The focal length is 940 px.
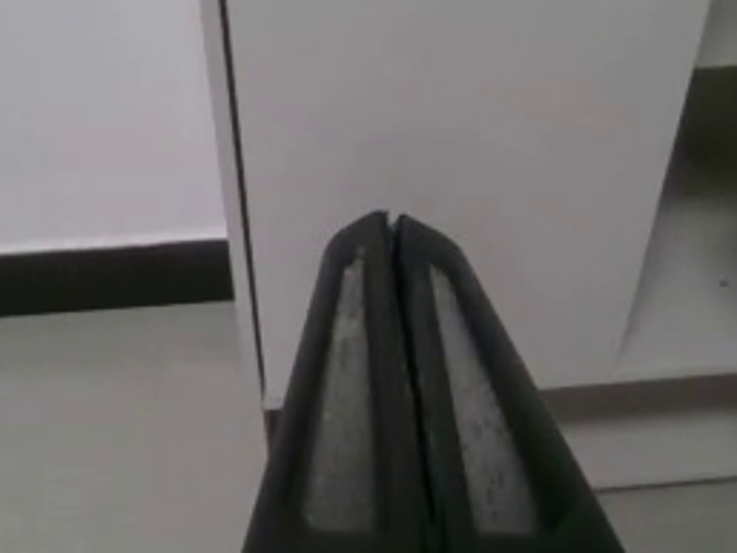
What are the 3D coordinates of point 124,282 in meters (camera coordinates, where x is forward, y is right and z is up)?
(0.925, -0.247, -0.006)

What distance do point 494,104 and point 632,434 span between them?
422 mm

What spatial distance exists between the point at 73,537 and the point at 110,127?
361 mm

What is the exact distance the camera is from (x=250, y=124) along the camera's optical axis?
527mm

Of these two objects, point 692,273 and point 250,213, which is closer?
point 250,213

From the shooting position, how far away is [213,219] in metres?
0.90

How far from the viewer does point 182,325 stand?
0.93m

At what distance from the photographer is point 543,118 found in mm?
555

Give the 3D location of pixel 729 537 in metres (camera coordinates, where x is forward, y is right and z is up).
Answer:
(0.806, 0.305, -0.222)

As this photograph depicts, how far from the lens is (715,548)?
798 mm

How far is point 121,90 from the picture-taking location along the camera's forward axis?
2.667 ft

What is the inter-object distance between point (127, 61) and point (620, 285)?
0.45 meters

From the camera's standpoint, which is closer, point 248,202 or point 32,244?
point 248,202

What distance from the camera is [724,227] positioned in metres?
0.84

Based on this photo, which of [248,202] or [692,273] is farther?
[692,273]

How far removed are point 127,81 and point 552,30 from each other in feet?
1.41

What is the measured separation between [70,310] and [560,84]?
23.25 inches

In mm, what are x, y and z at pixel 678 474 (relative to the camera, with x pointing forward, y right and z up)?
(844, 274, -177)

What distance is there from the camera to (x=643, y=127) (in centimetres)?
56.9

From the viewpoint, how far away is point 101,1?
762 mm

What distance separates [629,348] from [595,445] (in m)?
0.14
